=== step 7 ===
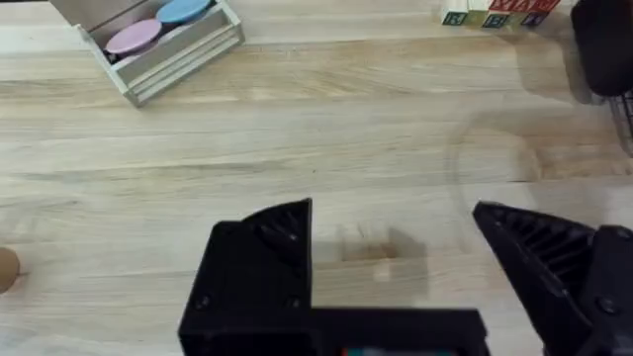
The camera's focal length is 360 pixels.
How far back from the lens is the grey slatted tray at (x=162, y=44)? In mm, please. roughly 494 millimetres
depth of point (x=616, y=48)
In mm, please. roughly 437 millimetres
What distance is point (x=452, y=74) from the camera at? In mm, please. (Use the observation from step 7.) roughly 532 millimetres
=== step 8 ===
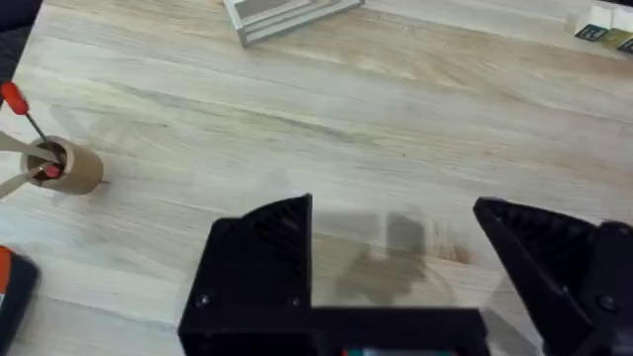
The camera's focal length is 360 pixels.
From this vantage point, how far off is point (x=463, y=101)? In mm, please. roughly 490 millimetres
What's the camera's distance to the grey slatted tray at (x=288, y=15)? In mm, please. roughly 498 millimetres
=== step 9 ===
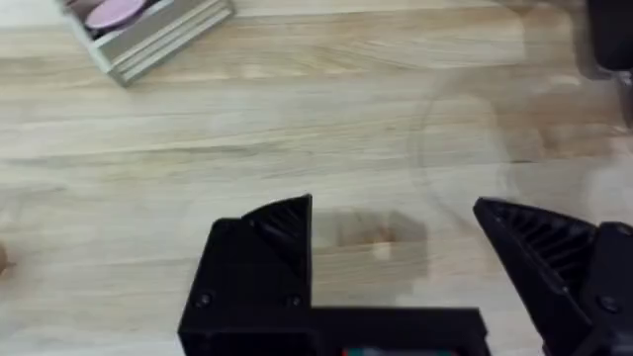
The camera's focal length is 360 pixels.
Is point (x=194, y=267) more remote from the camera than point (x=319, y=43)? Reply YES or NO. NO
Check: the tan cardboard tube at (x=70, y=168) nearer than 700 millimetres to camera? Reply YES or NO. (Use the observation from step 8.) YES
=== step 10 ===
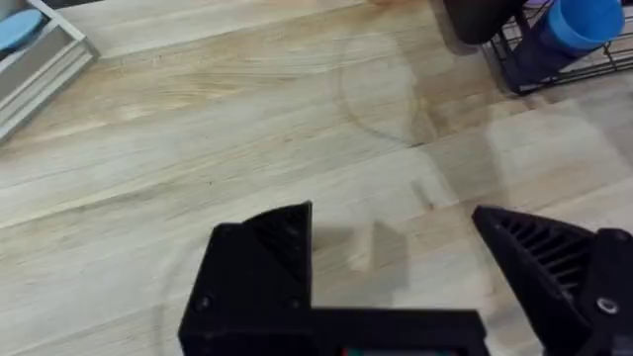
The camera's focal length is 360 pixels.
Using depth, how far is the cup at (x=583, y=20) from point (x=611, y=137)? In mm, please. roughly 197 millimetres
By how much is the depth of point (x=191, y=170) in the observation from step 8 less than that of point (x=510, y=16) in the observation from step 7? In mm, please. 71 millimetres
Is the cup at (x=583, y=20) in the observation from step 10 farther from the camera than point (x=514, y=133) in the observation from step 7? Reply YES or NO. NO
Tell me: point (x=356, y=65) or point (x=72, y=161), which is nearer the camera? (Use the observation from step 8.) point (x=72, y=161)
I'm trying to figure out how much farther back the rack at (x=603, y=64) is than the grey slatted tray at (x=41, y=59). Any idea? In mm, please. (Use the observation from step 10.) roughly 109 millimetres
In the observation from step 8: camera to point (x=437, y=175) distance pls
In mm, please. roughly 467 millimetres
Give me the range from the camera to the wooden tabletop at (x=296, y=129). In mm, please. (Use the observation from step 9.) roughly 477 millimetres
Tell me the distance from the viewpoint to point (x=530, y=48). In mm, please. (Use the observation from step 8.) roughly 509 millimetres
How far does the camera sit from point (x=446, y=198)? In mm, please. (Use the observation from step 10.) roughly 479 millimetres
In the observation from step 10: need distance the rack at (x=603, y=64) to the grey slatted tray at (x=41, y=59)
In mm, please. roughly 788 millimetres
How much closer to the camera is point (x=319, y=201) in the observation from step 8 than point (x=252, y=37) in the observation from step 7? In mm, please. 89 millimetres
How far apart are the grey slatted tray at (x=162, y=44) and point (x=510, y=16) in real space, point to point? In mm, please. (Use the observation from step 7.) roughly 506 millimetres
